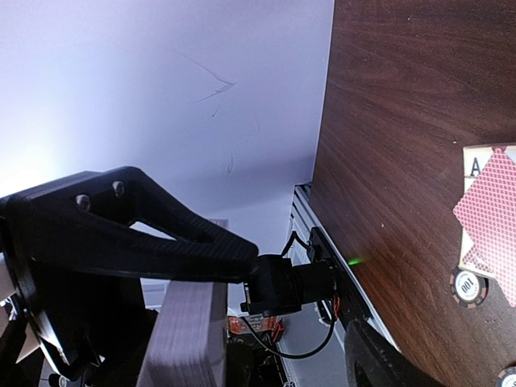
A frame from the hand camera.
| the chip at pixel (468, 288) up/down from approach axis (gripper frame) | 2.1 inches down. |
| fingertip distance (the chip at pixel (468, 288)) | 7.4 inches. |
